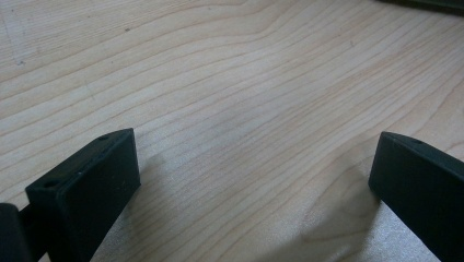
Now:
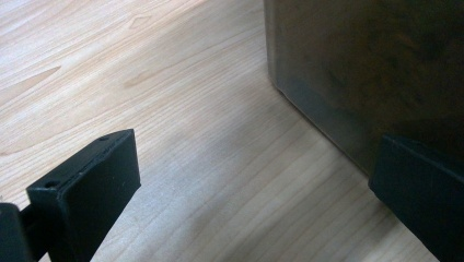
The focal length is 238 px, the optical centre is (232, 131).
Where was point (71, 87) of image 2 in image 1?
out of view
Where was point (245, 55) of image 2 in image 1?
out of view
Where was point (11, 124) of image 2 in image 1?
out of view
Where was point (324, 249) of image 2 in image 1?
out of view
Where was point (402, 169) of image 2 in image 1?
on the gripper
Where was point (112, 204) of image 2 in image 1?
on the gripper
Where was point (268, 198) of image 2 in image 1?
out of view
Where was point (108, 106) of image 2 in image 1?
out of view
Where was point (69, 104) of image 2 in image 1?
out of view
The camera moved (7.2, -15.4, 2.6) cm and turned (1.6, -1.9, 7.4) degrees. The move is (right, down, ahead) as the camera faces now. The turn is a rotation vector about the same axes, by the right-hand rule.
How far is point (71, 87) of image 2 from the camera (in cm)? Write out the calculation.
Same point in image 1: out of view, so can't triangulate
Estimated depth ≈ 17.8 cm
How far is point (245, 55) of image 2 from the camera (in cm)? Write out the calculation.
Same point in image 1: out of view, so can't triangulate
Estimated depth ≈ 17.8 cm
